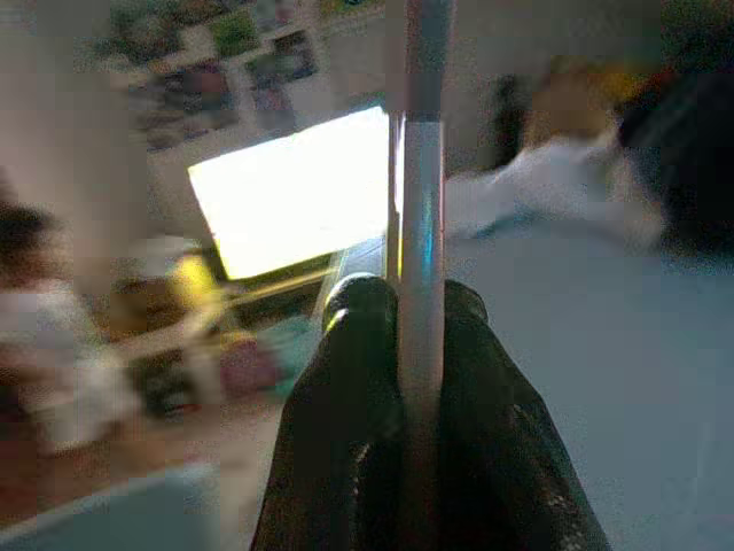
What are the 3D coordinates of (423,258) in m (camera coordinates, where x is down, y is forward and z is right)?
(-0.002, 0.070, 0.008)

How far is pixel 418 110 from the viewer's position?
0.252ft

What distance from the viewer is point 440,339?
0.067m

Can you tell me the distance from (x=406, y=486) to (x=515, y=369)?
23 mm

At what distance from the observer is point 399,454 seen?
60mm

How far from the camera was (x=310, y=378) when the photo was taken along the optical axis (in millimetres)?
67

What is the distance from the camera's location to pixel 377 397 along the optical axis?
0.200ft

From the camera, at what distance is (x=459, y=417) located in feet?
0.200

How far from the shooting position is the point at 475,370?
2.58 inches

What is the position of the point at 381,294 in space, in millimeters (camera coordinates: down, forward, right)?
(3, 81, 2)

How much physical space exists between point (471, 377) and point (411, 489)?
17 mm

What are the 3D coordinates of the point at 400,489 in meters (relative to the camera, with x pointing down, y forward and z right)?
(0.029, 0.062, 0.004)

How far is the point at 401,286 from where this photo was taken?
71 millimetres

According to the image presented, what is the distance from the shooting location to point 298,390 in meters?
0.066
